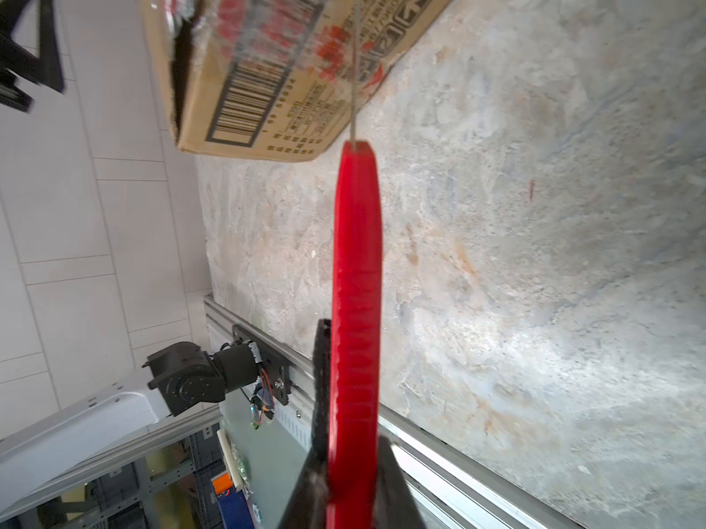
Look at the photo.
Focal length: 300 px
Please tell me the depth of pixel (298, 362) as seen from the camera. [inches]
About 15.4in.
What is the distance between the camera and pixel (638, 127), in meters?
About 0.136m.
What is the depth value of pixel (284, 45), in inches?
About 6.9in.
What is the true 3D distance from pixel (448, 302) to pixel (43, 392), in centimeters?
About 77.4cm.
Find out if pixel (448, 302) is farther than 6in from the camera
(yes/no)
Yes.
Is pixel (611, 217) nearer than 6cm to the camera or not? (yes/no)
No.
